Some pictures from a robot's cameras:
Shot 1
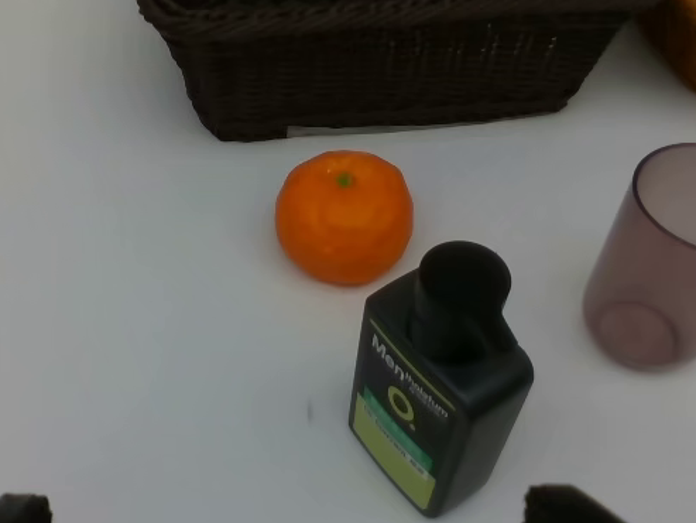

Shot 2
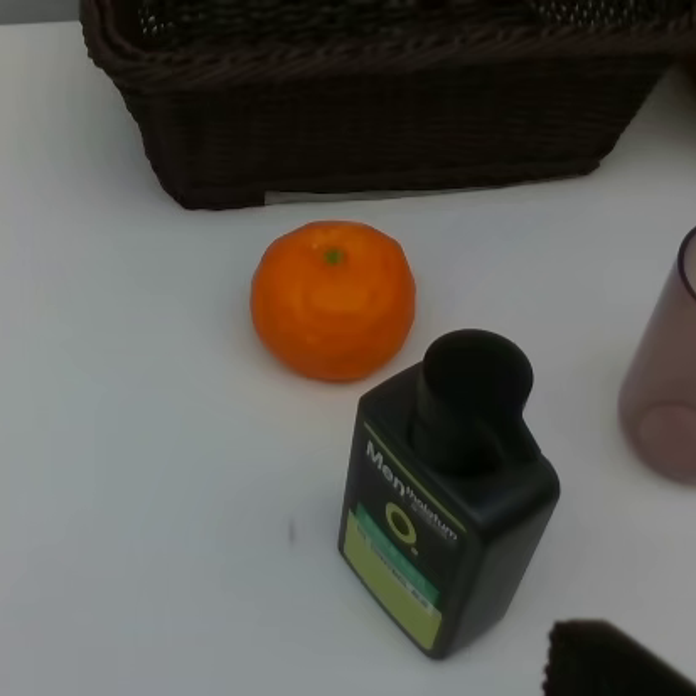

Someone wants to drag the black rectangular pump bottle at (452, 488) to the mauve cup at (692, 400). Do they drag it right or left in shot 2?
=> Right.
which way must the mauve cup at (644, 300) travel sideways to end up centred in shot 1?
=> Left.
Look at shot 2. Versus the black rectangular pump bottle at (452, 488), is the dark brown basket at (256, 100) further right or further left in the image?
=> Left.
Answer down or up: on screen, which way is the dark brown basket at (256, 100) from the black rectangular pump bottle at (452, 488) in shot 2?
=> Up.
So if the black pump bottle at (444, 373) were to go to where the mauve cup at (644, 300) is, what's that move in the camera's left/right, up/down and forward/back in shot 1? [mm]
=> Right by 106 mm, then up by 28 mm, then forward by 76 mm.
